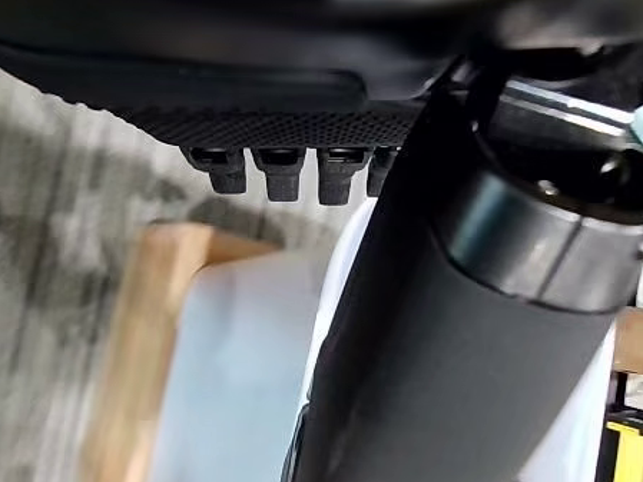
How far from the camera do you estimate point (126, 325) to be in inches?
22.67

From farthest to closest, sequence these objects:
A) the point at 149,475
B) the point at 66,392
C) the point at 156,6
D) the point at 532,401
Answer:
1. the point at 66,392
2. the point at 149,475
3. the point at 532,401
4. the point at 156,6

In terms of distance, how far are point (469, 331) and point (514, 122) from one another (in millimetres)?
30

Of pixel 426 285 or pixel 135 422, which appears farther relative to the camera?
pixel 135 422

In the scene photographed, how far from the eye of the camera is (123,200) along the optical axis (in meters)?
0.615

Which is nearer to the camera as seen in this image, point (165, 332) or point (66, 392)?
point (165, 332)

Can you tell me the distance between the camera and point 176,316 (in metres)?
0.499

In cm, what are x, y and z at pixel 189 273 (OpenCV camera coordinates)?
(-15.2, 3.9, 50.3)

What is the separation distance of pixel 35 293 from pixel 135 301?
124mm

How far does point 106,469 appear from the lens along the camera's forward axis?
20.57 inches

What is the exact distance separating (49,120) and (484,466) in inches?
25.00

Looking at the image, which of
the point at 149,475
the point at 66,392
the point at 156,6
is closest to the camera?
the point at 156,6

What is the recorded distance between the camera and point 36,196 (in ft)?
1.801

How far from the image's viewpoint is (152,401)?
0.486 metres

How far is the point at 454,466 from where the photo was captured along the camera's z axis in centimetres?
7.7

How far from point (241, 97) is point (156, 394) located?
0.497m

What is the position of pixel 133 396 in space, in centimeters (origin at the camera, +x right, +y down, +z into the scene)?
(-22.1, 18.5, 51.3)

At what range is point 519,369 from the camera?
0.220ft

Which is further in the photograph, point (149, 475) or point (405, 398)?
point (149, 475)

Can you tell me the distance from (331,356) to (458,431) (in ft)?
0.083

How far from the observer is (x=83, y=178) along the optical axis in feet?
1.905

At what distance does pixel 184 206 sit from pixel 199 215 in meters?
0.029

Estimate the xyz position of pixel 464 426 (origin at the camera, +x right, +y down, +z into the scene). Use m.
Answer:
(0.024, 0.031, 0.073)
